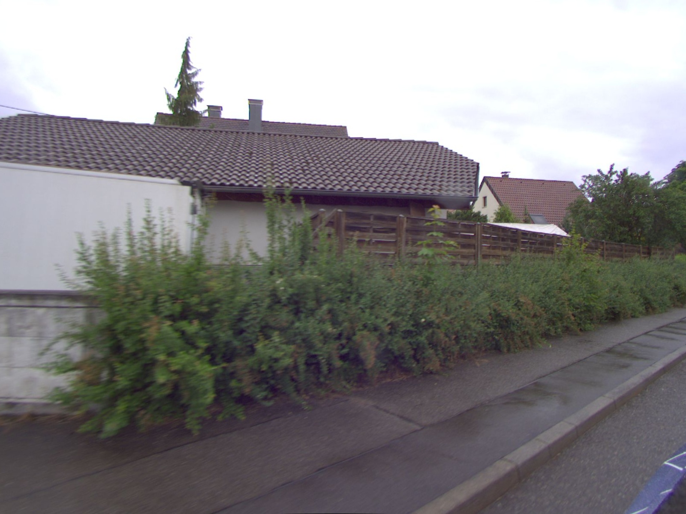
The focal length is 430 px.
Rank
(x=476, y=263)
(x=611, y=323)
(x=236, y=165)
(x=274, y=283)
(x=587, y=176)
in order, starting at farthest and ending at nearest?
(x=587, y=176) > (x=611, y=323) > (x=236, y=165) > (x=476, y=263) > (x=274, y=283)

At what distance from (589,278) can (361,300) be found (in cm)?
619

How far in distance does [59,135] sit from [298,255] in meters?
7.32

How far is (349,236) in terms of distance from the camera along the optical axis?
4.98 metres

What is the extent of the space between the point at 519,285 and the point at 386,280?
9.13ft

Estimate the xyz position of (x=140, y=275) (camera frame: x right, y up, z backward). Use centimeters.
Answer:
(-171, -15, -356)

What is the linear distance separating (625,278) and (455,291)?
20.1 ft

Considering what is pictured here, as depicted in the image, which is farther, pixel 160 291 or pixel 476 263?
pixel 476 263

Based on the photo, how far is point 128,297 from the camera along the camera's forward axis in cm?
321

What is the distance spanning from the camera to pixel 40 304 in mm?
3592

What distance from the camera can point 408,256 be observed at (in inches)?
226

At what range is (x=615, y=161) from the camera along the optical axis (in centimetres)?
1789

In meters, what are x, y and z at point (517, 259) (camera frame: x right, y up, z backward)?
(3.36, -0.05, -8.26)

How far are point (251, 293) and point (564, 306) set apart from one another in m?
5.71

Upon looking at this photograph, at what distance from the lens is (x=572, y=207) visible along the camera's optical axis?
19.2 metres

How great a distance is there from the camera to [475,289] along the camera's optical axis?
20.2ft

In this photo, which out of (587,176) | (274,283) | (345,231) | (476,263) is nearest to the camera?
(274,283)

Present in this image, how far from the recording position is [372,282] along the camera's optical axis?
4.80m

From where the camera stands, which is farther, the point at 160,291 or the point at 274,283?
the point at 274,283

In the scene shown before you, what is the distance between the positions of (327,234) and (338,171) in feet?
11.5

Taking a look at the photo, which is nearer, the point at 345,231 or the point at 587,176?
the point at 345,231

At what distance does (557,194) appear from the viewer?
37.8 meters

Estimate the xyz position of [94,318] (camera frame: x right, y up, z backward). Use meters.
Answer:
(-2.08, -0.49, -3.53)
